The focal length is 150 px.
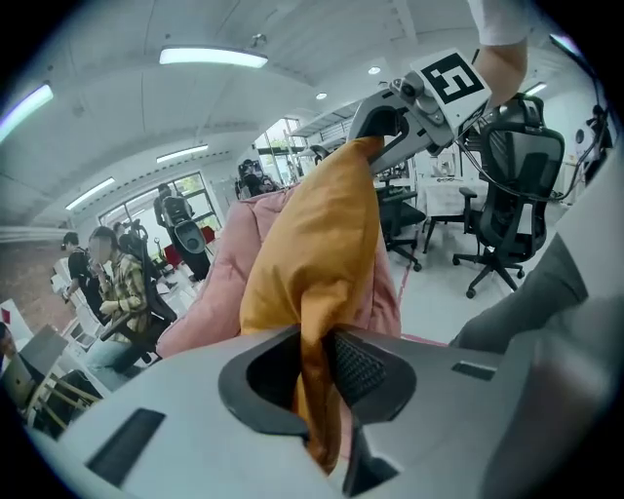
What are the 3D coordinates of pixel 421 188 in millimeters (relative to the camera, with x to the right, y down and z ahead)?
(915, -528, 1033)

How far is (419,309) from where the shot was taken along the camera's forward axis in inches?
32.56

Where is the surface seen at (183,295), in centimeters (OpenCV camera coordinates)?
(-228.8, 79.8, 204.2)

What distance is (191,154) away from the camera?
3120mm

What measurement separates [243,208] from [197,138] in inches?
150.34

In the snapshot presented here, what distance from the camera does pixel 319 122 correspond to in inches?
81.80

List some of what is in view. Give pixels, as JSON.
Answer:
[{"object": "pillow", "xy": [317, 234]}]

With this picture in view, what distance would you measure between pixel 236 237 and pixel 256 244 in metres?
0.10

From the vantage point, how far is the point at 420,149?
142 millimetres

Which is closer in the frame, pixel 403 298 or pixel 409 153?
pixel 409 153

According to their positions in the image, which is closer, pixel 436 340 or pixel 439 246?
pixel 436 340

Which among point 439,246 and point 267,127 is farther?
point 267,127

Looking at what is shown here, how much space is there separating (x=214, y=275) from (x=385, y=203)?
3.461 feet

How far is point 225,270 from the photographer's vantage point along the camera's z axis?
0.54 meters

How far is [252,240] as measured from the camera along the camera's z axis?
24.40 inches

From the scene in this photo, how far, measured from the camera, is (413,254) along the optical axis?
4.311 ft

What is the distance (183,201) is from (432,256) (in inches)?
124.50

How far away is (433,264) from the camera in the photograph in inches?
43.78
